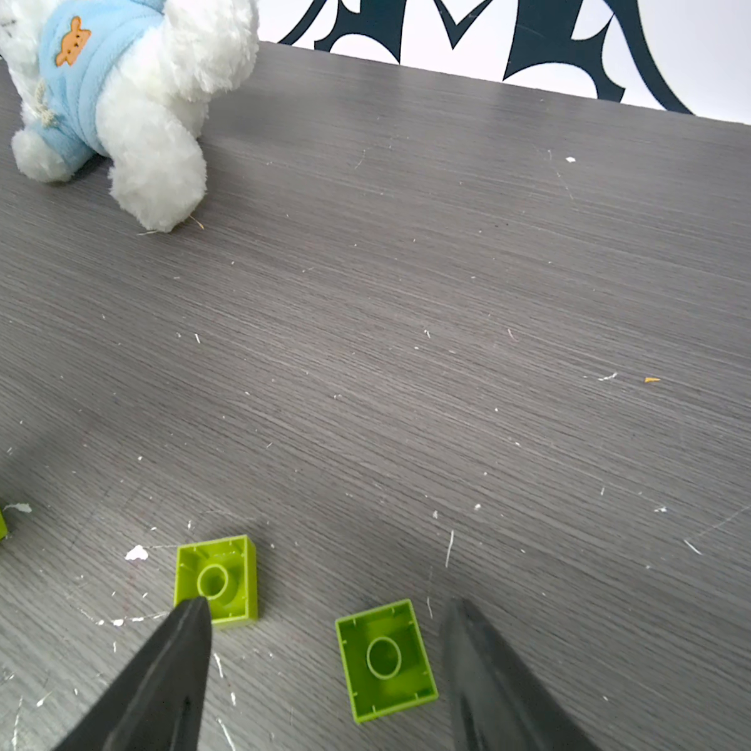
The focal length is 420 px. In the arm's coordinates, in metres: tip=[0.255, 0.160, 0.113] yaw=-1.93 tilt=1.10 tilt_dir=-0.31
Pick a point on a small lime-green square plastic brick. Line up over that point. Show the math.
Small lime-green square plastic brick: at (385, 663)
Going straight down, the gripper lands at: (357, 657)
Gap right in the image ≈ 0.011 m
Gap up in the image ≈ -0.002 m
Image right, in the arm's axes = (cos(yaw), sin(yaw)) = (cos(-1.93), sin(-1.93)) = (-0.352, -0.936)
Image up, in the arm's axes = (-sin(yaw), cos(yaw)) = (0.936, -0.352)
Move = gap right × image right + gap up × image up = 0.011 × (-0.352, -0.936) + (-0.002) × (0.936, -0.352) = (-0.006, -0.010) m
Goal = tip + move = (0.255, 0.160) + (-0.006, -0.010) = (0.249, 0.150) m
Length of the move = √((-0.006)² + (-0.010)²) = 0.012 m
Already lined up (within 0.02 m)? 0.012 < 0.02, so yes
